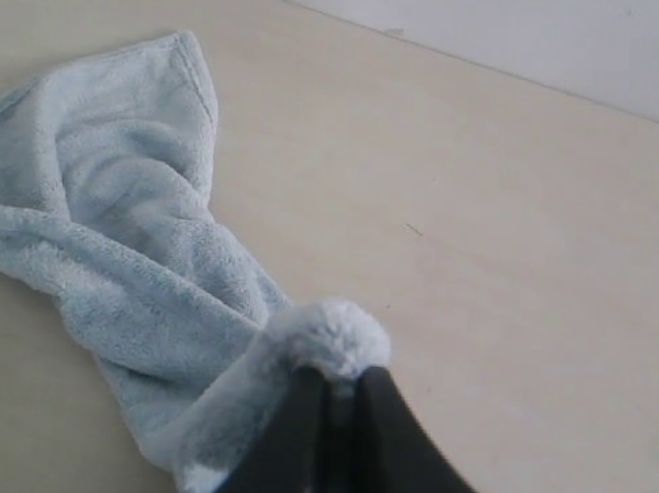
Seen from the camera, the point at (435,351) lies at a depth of 0.494 m.
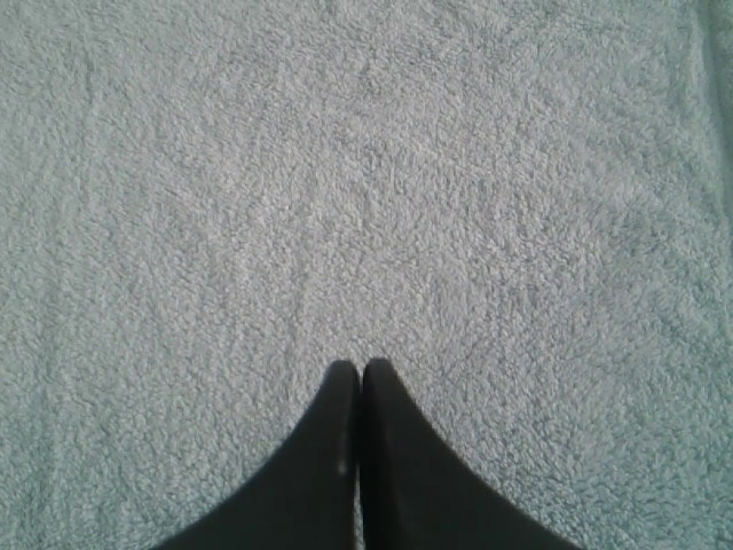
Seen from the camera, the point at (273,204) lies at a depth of 0.243 m.
